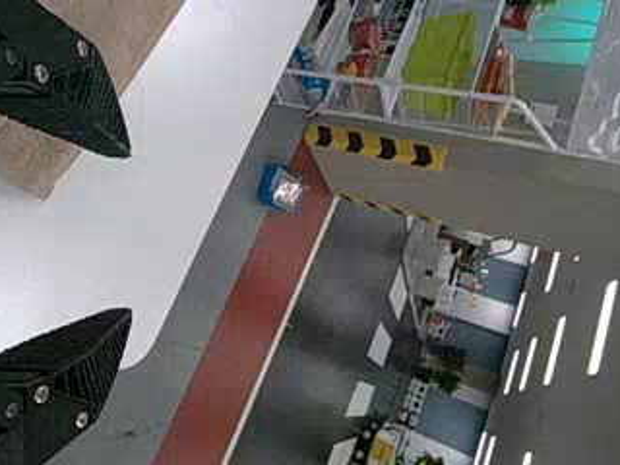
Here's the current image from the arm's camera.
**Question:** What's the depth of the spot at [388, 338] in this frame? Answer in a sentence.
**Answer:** I'd say 7.65 m.

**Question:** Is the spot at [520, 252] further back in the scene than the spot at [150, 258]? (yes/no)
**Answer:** yes

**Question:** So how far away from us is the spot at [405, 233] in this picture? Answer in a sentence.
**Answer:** I'd say 6.30 m.

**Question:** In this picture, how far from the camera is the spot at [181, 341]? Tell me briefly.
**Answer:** 1.93 m, roughly.

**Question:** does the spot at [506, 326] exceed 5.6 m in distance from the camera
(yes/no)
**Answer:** yes

